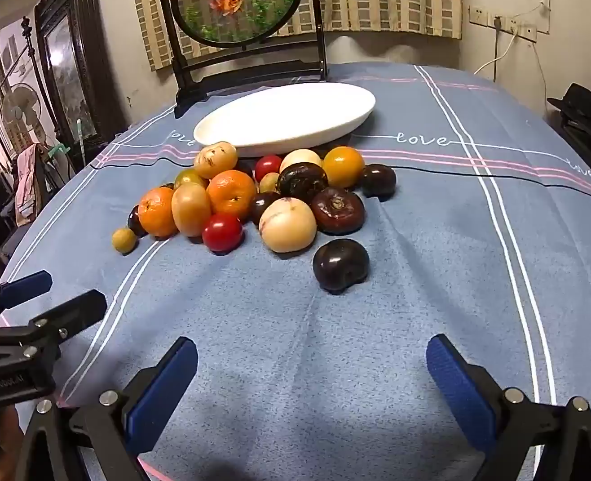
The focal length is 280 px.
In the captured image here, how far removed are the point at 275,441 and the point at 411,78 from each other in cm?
63.4

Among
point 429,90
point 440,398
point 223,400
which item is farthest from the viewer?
point 429,90

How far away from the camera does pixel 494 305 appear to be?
0.140m

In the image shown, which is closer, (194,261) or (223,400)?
(223,400)

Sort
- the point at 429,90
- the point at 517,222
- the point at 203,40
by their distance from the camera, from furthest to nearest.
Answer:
the point at 203,40 → the point at 429,90 → the point at 517,222

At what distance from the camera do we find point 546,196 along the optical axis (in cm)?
19.1

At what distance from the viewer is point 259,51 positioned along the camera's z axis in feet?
1.671

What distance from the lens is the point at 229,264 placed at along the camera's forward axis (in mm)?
203

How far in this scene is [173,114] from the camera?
57.7 centimetres

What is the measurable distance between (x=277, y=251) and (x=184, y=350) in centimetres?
10.9

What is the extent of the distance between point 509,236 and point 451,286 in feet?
0.270

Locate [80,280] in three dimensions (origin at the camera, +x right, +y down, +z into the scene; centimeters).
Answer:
(-22.8, 3.7, 22.3)

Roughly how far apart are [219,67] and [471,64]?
1.173 metres

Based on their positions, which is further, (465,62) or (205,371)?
(465,62)

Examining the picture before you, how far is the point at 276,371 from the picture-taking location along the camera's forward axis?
0.138 meters

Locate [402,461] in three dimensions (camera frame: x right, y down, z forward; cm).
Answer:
(4.9, 10.3, 9.1)

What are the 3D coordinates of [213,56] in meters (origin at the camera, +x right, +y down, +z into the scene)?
(-0.419, -0.914, 1.102)

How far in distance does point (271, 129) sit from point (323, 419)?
357 mm

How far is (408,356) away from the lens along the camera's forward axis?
13.0cm

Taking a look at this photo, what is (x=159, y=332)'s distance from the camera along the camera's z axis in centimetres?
16.8

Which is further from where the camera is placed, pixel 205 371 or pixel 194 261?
pixel 194 261

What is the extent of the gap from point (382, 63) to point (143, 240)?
2.318 feet

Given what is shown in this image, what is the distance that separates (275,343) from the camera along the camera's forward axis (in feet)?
0.497
